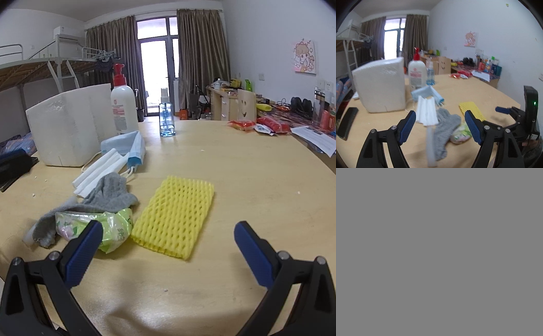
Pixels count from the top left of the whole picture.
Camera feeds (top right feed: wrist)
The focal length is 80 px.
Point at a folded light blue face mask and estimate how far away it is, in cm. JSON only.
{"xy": [426, 93], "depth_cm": 30.5}
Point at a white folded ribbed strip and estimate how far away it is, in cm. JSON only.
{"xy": [426, 111], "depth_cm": 24.1}
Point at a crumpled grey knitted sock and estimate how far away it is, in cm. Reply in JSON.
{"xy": [447, 124], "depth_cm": 19.8}
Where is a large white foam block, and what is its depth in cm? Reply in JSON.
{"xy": [380, 84], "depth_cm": 16.6}
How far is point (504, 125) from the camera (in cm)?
19.5
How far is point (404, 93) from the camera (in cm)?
21.6
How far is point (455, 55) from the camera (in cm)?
171.1
